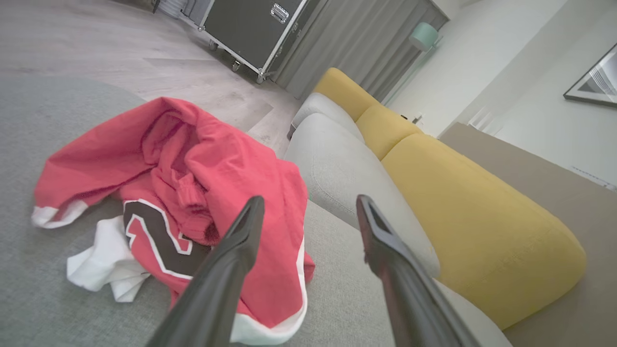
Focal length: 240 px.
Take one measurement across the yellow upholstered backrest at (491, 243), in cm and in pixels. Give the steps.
Physical size ≈ 109.4 cm
Edge pixels: (383, 159), (559, 296)
Size in the image = √((559 − 383)² + (296 − 159)²) = 223 px
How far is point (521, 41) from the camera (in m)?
1.591
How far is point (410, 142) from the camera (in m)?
1.523
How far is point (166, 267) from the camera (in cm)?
16.1
